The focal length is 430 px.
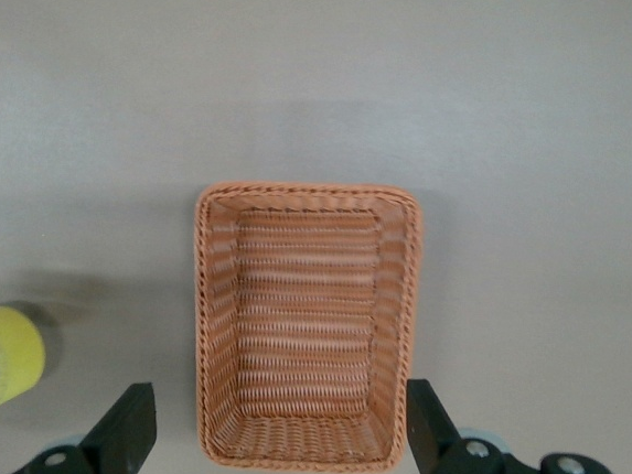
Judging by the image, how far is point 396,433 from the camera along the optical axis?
0.507 meters

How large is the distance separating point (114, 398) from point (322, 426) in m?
0.282

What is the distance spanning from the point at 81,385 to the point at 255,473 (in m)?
0.264

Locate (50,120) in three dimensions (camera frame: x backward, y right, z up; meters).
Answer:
(-0.514, -0.327, 0.143)

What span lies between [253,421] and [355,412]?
0.136m

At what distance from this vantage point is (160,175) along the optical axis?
0.520m

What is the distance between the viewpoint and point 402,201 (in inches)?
17.90

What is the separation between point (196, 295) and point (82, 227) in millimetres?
190

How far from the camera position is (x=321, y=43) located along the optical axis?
1.609ft

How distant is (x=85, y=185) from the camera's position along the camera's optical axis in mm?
525

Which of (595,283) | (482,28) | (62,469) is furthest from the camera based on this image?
(595,283)

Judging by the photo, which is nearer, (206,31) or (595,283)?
(206,31)

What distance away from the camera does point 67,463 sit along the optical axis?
0.331 feet

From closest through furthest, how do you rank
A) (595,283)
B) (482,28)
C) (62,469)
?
1. (62,469)
2. (482,28)
3. (595,283)

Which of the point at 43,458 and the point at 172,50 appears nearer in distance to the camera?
the point at 43,458

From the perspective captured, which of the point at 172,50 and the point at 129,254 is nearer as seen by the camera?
the point at 172,50

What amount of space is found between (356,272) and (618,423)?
39.2 cm

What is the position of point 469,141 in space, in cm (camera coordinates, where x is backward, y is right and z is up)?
(-50.3, 18.0, 11.2)

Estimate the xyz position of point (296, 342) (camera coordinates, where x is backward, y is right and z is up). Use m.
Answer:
(-0.548, -0.026, -0.135)

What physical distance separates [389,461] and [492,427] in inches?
5.94

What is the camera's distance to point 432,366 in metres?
0.549

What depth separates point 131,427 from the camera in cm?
12.9

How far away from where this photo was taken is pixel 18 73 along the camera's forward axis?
0.506 meters
